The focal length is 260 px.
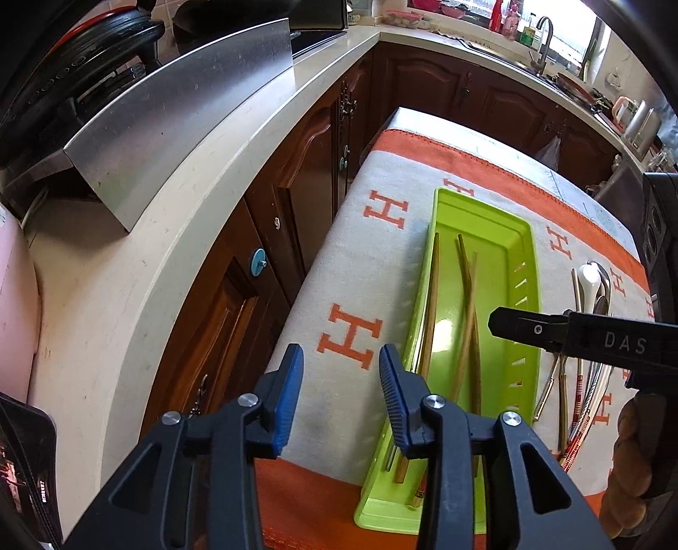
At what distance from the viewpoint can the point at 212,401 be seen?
27.8cm

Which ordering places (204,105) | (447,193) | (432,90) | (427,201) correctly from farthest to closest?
(432,90) > (427,201) > (447,193) > (204,105)

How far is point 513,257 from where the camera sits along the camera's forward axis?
0.790 feet

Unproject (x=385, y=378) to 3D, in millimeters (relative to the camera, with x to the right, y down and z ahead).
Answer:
(20, 38, 101)

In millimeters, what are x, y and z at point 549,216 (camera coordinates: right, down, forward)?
(325, -108, 291)

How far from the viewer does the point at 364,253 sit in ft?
0.83

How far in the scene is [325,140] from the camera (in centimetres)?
45.7

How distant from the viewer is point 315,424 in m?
0.18

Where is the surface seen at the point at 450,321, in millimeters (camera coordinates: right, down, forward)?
(103, 32, 220)

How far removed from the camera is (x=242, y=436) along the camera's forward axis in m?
0.06

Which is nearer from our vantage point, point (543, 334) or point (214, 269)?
point (543, 334)

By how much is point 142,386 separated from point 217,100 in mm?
258

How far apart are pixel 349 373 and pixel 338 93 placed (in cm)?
51.4

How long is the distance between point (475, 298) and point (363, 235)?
13.0cm

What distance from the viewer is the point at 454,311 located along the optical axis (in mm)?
224

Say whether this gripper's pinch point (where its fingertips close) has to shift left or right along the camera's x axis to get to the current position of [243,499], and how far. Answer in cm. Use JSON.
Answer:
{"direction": "left", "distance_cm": 2.1}

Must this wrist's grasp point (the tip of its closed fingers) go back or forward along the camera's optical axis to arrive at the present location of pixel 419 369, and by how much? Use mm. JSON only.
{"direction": "forward", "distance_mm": 68}

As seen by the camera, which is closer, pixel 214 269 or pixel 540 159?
pixel 214 269

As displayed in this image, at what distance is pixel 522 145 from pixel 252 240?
1062 mm

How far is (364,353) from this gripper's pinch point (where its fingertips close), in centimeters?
8.5

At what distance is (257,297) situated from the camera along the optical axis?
35.9cm

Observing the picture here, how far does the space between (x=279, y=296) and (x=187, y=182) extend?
0.948 ft

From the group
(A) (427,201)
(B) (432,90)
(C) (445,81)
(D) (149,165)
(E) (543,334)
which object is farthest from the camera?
(B) (432,90)

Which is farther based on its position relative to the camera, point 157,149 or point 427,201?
point 427,201

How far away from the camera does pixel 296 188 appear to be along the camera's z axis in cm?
39.2

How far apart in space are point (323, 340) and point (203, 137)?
221mm

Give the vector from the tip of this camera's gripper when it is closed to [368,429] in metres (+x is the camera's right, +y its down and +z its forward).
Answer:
(0.025, 0.078, 0.053)
